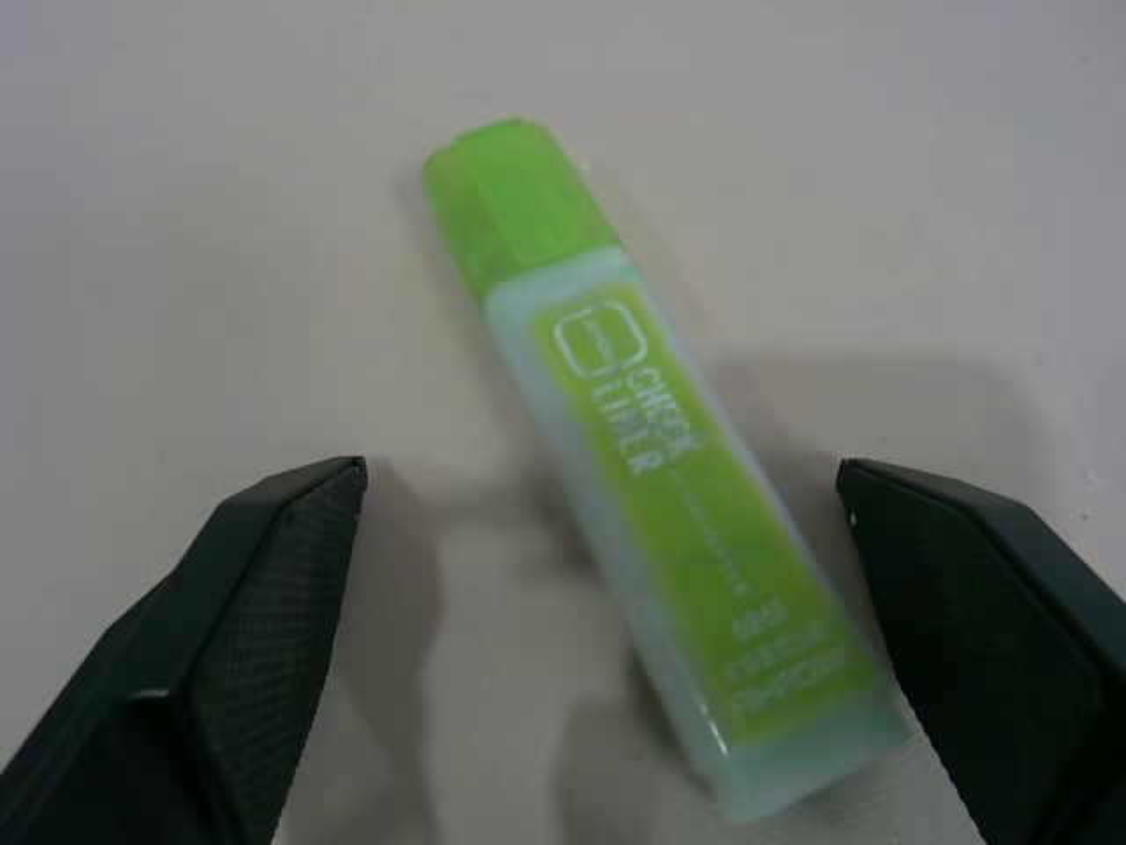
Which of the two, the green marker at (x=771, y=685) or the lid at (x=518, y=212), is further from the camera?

The lid

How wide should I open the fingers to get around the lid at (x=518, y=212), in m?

0.023 m

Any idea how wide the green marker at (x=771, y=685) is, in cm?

2.3 cm

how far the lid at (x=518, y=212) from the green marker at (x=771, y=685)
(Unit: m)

0.072 m

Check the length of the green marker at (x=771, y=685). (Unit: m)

0.101 m

